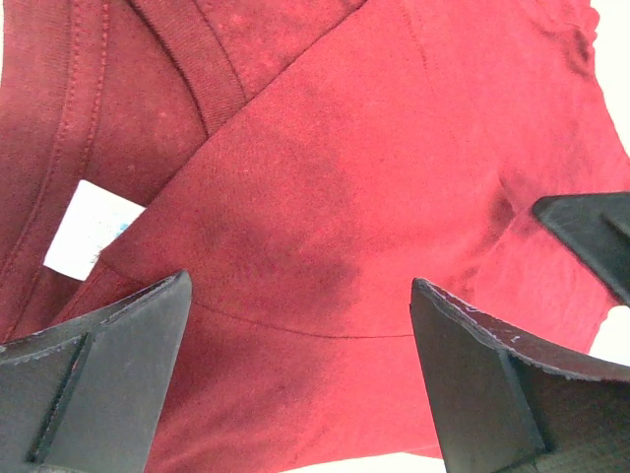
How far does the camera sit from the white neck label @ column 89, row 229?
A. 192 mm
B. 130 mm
B

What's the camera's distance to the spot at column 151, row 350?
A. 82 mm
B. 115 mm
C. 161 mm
B

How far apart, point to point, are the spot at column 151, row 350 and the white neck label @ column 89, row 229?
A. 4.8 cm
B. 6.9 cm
A

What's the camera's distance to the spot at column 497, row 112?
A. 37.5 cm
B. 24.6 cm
B

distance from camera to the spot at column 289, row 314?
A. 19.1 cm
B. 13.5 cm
A

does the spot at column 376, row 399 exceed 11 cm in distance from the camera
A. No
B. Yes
B

